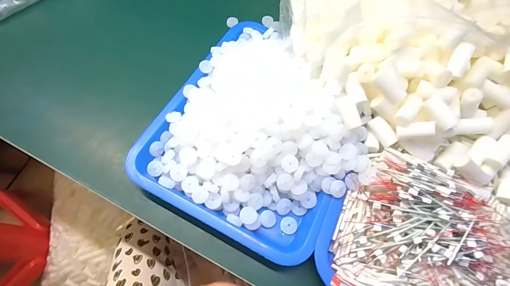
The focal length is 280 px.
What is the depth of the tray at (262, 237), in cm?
37.9
